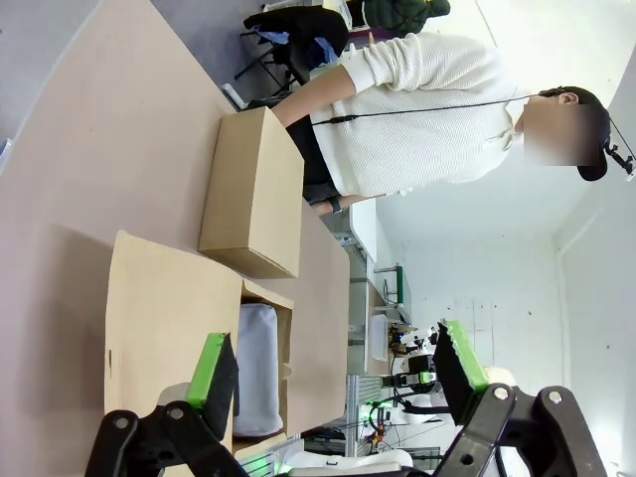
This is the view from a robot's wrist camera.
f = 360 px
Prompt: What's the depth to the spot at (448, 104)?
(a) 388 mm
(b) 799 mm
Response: b

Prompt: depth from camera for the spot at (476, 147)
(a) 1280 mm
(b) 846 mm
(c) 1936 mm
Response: b

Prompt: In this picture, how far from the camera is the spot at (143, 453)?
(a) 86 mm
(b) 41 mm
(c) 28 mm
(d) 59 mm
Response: a

